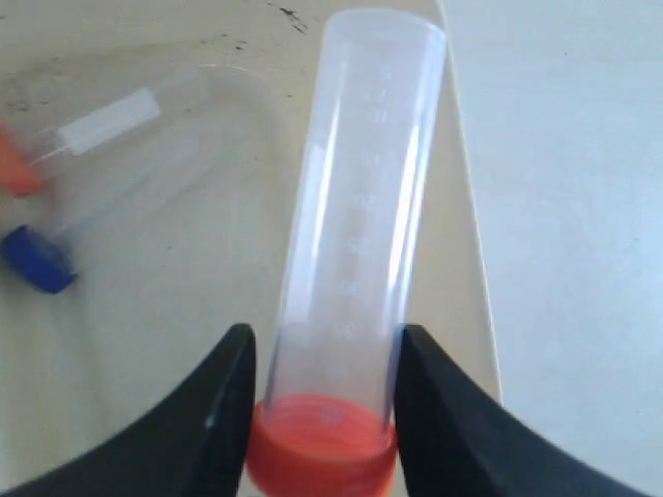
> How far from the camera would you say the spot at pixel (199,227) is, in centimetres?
around 26.2 cm
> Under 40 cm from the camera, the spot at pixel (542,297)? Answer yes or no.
yes
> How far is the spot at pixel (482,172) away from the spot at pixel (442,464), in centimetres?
around 25.9 cm
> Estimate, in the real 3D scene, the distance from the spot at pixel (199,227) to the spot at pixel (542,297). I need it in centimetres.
around 22.2 cm
